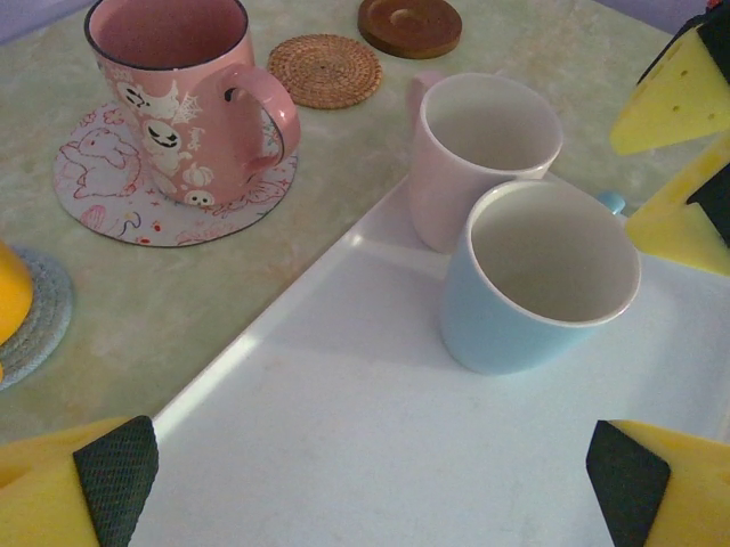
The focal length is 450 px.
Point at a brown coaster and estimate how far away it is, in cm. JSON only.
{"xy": [411, 24], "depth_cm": 46.4}
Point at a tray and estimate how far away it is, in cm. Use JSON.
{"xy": [342, 456], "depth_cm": 25.1}
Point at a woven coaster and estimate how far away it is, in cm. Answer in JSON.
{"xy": [326, 71], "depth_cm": 41.8}
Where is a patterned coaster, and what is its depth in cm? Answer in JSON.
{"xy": [126, 217], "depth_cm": 32.0}
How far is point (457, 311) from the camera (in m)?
0.237
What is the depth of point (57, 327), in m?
0.271
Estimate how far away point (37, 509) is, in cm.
6.7
